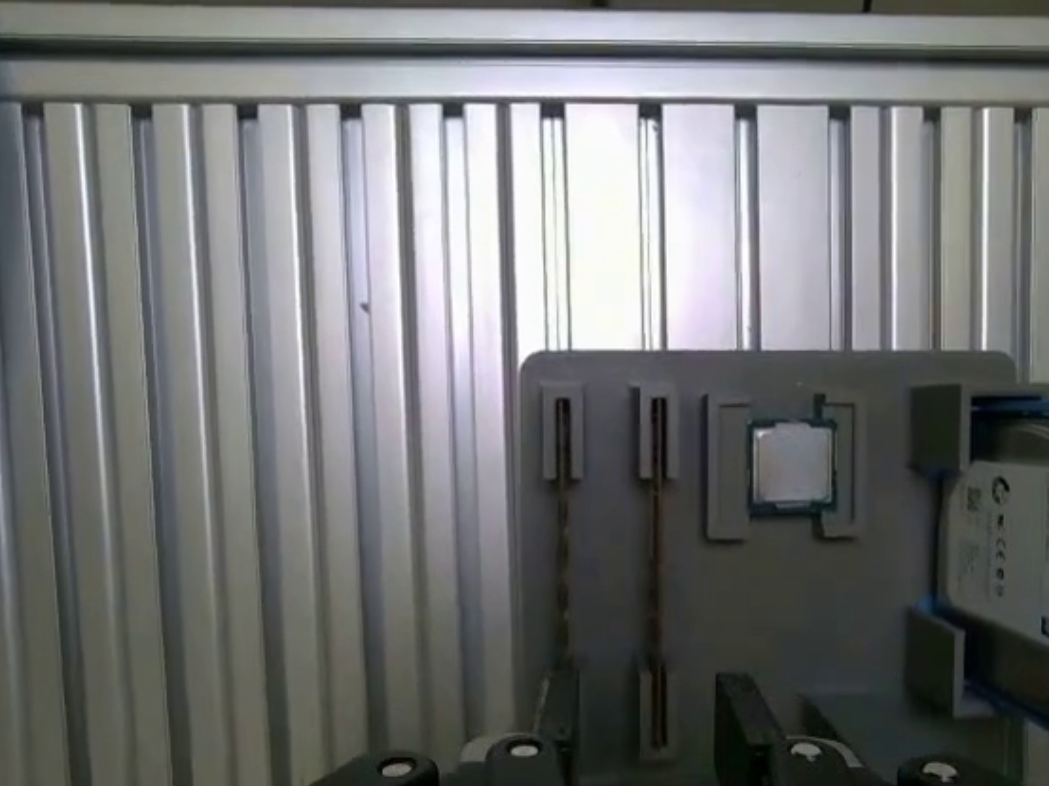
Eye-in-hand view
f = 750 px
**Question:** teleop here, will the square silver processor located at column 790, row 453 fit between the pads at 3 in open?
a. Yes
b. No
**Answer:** a.

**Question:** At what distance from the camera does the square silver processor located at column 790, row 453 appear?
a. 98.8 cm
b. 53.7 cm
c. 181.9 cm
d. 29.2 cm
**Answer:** d.

